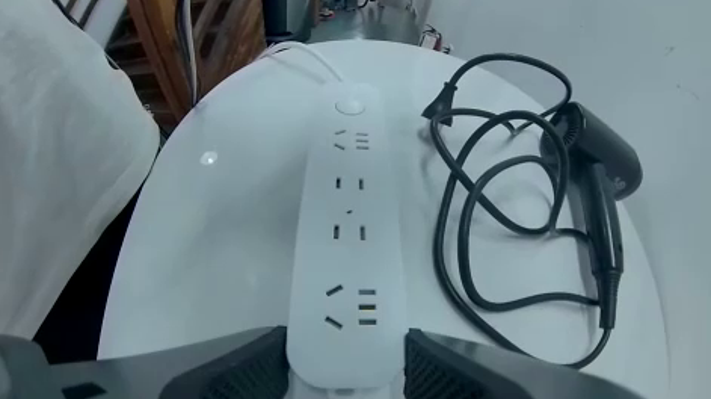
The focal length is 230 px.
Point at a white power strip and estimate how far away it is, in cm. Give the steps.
Position in the image: (344, 215)
Opposite edges: (296, 236), (399, 236)
Apparent size = 399 - 296 = 103 px
Actual size: about 4.7 cm
Distance = focal length * actual size / apparent size = 230 * 4.7 / 103 = 10.5 cm
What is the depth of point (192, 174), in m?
0.163
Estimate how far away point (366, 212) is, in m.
0.107
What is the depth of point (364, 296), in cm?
9.5
